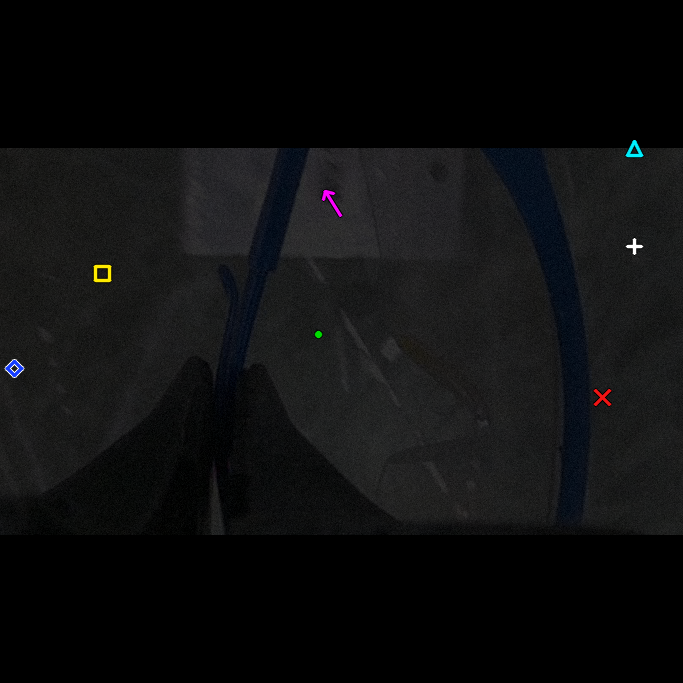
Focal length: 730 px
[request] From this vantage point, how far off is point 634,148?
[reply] About 24.5 cm from the camera.
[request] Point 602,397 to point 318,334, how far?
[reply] Roughly 10.2 cm.
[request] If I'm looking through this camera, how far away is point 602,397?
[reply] About 26.9 cm.
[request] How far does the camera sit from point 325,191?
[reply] Maybe 24.7 cm.
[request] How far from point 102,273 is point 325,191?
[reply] Around 8.7 cm, point to point.
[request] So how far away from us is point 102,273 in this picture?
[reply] It's roughly 25.9 cm from the lens.
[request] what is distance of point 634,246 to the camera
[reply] I'd say 25.4 cm.
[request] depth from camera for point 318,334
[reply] Depth: 26.4 cm.
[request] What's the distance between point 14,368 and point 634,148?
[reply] I get 23.4 cm.
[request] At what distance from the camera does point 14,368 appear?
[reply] 27.0 cm from the camera.
